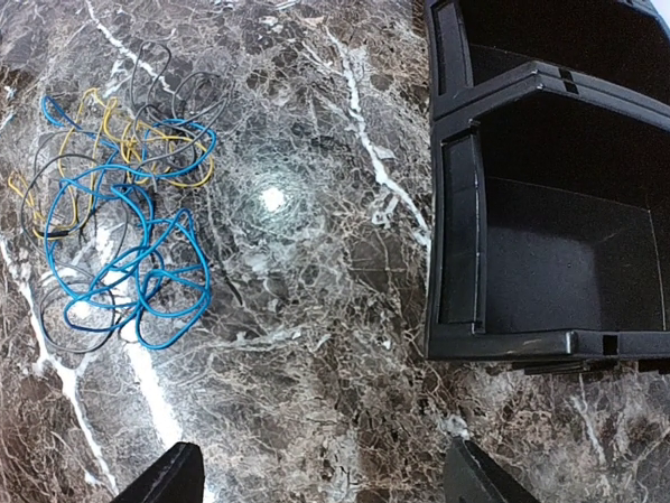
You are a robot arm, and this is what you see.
**Need the vertical delta between the gripper's pointing axis and the black three-compartment bin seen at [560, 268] in tool coordinates.**
0.007 m up

**Estimate the left/right move needed to align the gripper with the black three-compartment bin.**
0.134 m to the right

**Distance from the jaw tips to the black three-compartment bin along the approach axis?**
0.109 m

